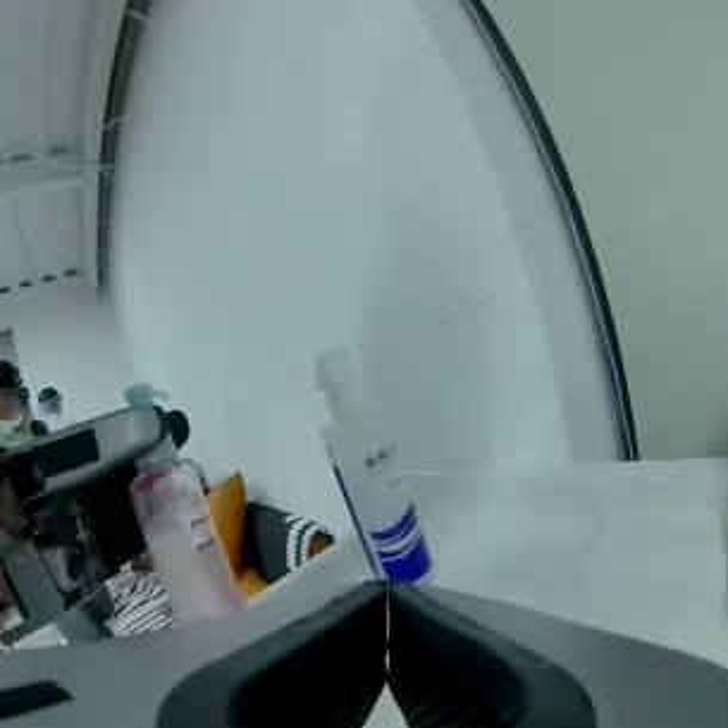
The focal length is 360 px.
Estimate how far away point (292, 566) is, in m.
0.87
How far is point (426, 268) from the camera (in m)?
0.42
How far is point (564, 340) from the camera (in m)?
0.38
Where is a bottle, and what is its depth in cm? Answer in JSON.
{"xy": [366, 461], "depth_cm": 30.4}
